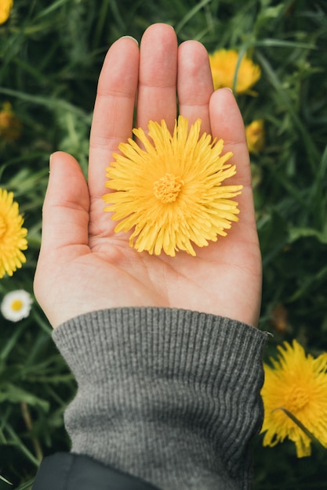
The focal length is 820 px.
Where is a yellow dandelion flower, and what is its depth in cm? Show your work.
Position in the image: (171, 189)
Opposite edges: (161, 120), (182, 249)
Apparent span = sqrt((182 - 161)**2 + (249 - 120)**2) = 131 px
Actual span ~ 5.2 cm
Depth = focal length * actual span / apparent span = 820 * 5.2 / 131 = 32.5 cm
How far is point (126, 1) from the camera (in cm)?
43.3
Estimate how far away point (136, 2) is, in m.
0.431
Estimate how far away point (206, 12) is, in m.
0.407
